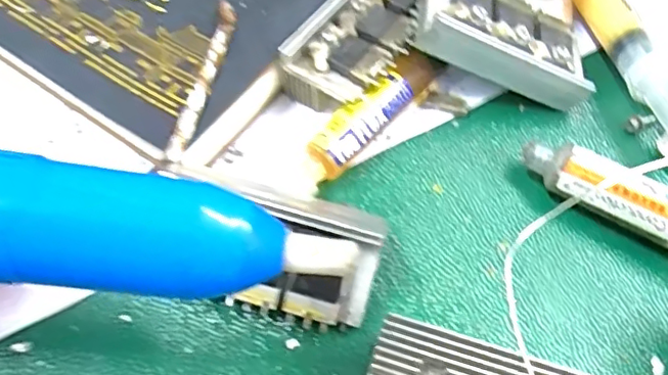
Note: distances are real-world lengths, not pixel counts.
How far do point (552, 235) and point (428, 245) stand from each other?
0.145 ft

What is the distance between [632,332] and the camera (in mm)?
191

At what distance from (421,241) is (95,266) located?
111 millimetres

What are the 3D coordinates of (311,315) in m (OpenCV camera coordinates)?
(-0.007, 0.038, 0.182)

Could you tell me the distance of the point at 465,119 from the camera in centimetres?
23.0

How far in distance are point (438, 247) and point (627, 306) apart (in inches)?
2.57

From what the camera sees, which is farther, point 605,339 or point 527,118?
point 527,118

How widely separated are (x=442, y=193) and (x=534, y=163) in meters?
0.034

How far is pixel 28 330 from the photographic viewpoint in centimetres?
18.7

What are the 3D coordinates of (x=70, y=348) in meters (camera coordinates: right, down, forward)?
(-0.079, 0.048, 0.186)

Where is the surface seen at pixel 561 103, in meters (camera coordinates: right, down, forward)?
(0.088, -0.032, 0.227)

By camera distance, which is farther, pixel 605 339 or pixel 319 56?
pixel 319 56

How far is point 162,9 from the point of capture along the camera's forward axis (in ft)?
0.772

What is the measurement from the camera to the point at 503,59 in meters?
0.210

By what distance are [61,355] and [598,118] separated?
0.212 m

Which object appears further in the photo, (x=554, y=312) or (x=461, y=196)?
(x=461, y=196)

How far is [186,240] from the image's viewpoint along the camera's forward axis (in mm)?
124

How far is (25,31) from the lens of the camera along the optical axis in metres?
0.228

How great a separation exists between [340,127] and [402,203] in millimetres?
35

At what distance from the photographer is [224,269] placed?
12.8cm

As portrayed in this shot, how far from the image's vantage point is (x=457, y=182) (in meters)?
0.216
